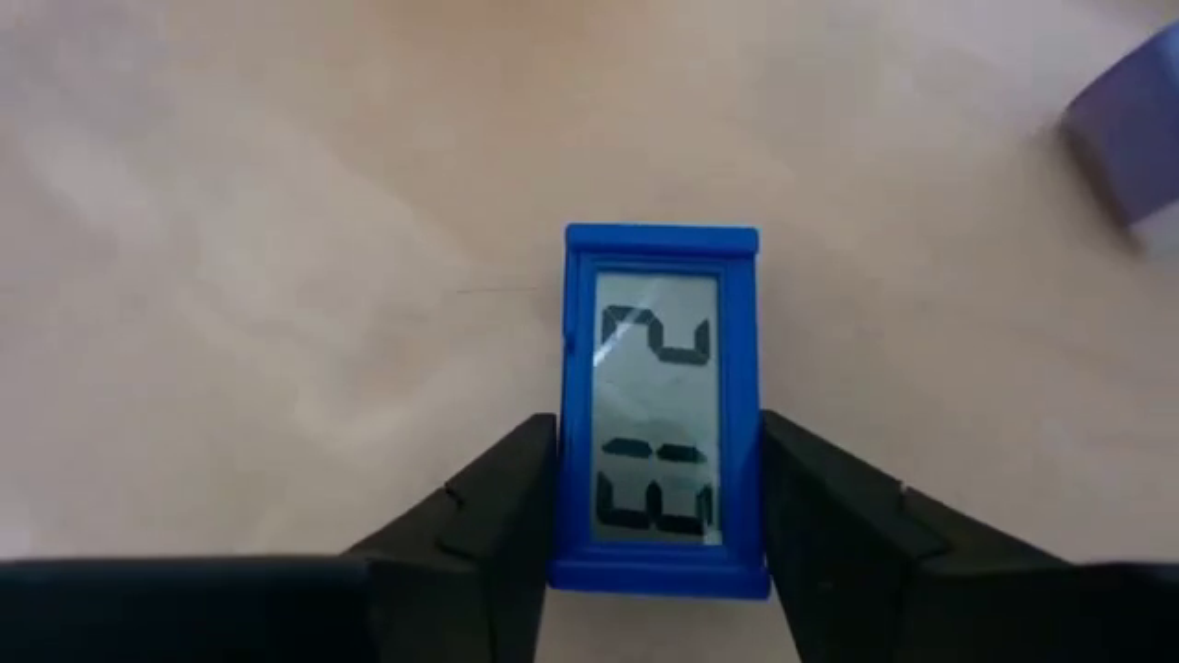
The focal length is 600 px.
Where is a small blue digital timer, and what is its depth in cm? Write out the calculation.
Pixel: (658, 415)
Edges: (658, 593), (671, 225)
Apparent size = √((671 - 658)² + (593 - 225)²) = 368 px
True size ≈ 5.9 cm
Distance = focal length × true size / apparent size = 600 × 5.9 / 368 = 9.6 cm
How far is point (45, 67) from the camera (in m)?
0.140
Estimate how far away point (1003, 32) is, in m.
0.132
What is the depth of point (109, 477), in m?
0.116
